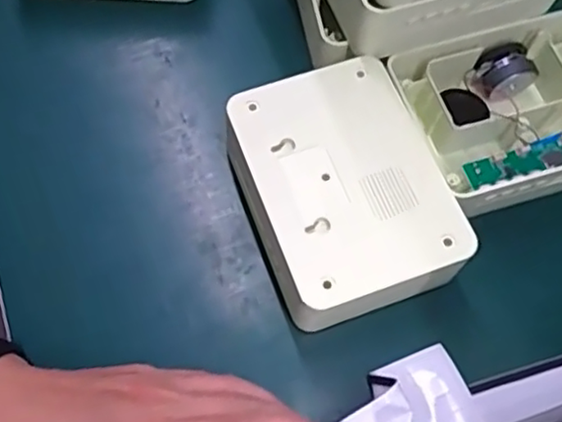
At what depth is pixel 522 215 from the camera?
0.411m

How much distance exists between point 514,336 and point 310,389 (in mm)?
123

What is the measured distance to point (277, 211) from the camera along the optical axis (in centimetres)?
35.5

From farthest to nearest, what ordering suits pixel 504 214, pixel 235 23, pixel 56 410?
pixel 235 23
pixel 504 214
pixel 56 410

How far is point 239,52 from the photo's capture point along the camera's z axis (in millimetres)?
457

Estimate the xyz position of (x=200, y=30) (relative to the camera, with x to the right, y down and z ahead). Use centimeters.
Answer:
(-6.1, -13.6, 46.7)

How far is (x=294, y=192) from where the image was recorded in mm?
358

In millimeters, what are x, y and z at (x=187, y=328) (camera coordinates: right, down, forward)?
(-57, 70, 383)

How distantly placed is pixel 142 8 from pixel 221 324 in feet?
0.818

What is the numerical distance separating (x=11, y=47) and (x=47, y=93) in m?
0.061

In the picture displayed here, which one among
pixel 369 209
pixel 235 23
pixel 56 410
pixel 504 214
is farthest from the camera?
pixel 235 23

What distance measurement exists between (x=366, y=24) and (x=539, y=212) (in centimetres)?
16.3

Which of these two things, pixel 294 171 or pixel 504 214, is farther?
pixel 504 214

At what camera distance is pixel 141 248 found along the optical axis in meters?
0.403

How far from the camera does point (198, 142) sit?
42.5cm

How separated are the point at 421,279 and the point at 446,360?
0.062 metres

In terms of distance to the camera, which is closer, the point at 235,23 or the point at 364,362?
the point at 364,362

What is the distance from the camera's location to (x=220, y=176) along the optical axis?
0.415 m

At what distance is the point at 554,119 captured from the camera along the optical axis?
0.430 meters

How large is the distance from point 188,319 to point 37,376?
0.312 ft

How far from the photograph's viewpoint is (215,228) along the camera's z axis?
40.3 centimetres

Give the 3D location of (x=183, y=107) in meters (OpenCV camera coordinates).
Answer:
(-0.068, -0.072, 0.436)

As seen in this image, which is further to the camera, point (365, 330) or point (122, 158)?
point (122, 158)
